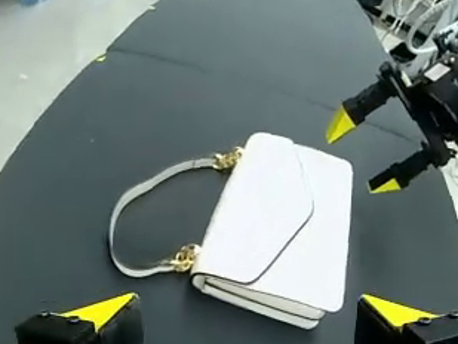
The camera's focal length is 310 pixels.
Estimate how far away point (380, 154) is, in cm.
52.5
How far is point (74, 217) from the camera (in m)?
0.309
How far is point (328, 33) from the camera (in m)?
0.842
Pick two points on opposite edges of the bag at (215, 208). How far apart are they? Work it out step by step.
Real size ≈ 24.3 cm
Edge pixels: (136, 185), (347, 248)
Apparent size = √((347 − 136)² + (248 − 185)²) = 220 px
